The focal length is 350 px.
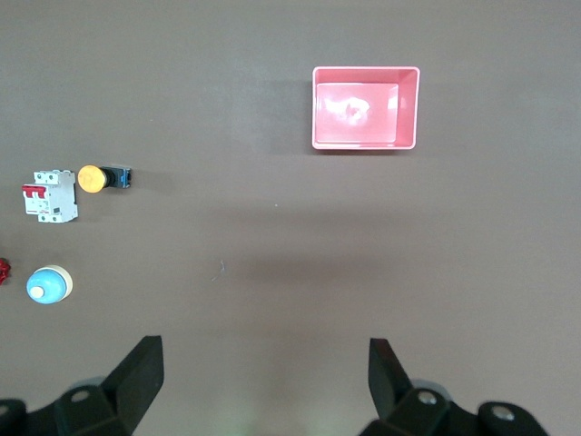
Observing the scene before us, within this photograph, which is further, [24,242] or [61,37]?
[24,242]

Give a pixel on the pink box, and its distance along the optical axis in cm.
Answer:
[365,109], 54.6 cm

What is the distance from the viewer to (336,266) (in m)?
0.599

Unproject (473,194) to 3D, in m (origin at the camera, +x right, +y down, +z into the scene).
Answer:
(0.296, -0.040, 0.573)

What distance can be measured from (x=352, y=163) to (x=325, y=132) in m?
0.066

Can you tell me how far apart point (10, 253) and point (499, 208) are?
2.731 feet

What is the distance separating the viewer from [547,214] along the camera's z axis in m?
0.579

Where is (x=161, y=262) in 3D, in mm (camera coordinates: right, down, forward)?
(-225, 75, 600)

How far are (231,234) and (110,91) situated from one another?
0.964 ft

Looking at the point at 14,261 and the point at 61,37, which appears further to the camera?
the point at 14,261

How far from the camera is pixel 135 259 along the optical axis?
59.9 centimetres

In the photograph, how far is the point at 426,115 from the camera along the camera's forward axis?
1.803ft

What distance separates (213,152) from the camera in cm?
56.3

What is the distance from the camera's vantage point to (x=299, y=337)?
0.625 m

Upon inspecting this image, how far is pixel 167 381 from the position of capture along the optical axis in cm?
64.4

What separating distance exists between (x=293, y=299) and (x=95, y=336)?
364 mm

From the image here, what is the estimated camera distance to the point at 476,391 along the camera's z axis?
64.4 centimetres

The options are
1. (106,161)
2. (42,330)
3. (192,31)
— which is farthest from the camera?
(42,330)
